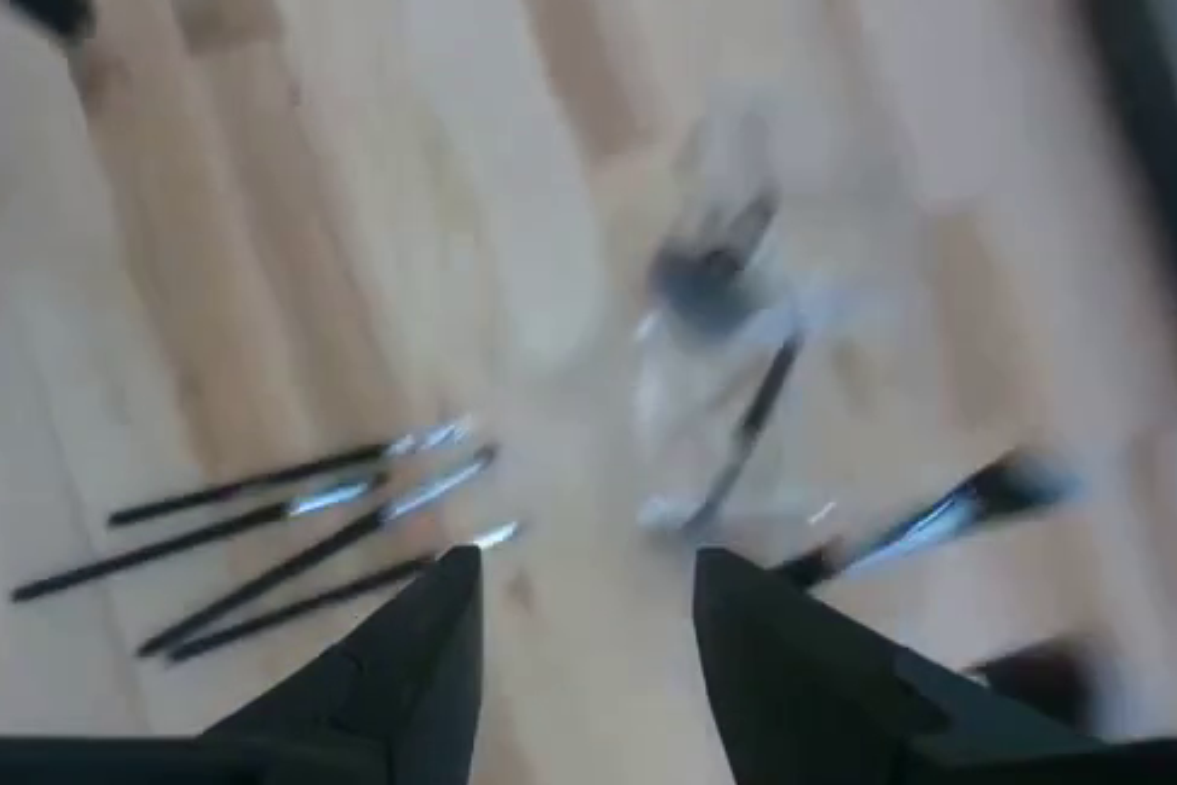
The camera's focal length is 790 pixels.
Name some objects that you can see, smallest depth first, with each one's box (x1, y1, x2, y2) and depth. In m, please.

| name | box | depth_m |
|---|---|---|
| black paintbrush | [12, 473, 387, 601] | 0.296 |
| black paintbrush | [138, 447, 495, 657] | 0.296 |
| black paintbrush | [106, 418, 471, 527] | 0.300 |
| black paintbrush | [682, 333, 802, 534] | 0.310 |
| black plastic part | [648, 246, 754, 341] | 0.311 |
| clear plastic bag | [633, 89, 909, 558] | 0.314 |
| black brush | [771, 452, 1073, 592] | 0.319 |

